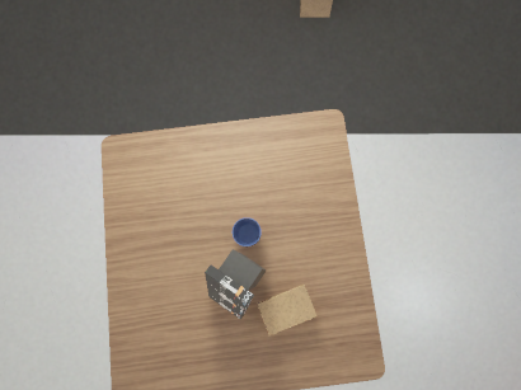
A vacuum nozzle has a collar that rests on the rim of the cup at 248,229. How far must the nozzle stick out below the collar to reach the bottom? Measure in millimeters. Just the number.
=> 30
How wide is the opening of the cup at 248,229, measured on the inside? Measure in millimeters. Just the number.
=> 42
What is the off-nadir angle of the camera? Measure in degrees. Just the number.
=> 13
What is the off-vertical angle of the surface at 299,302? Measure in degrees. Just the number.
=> 90
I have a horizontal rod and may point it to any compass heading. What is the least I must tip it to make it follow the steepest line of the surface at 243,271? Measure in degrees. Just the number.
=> 0
